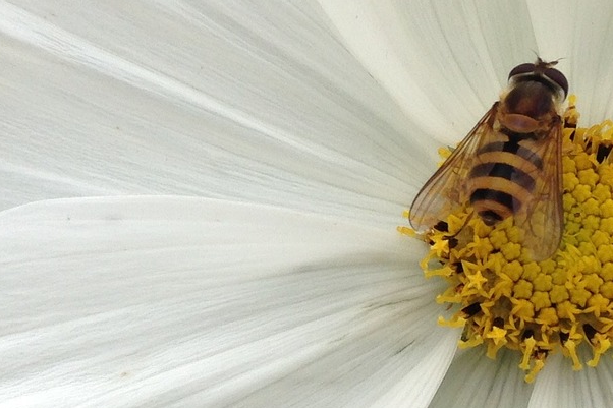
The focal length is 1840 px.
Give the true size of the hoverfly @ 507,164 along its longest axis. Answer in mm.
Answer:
approximately 12 mm
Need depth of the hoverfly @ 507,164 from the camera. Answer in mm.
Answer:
approximately 104 mm
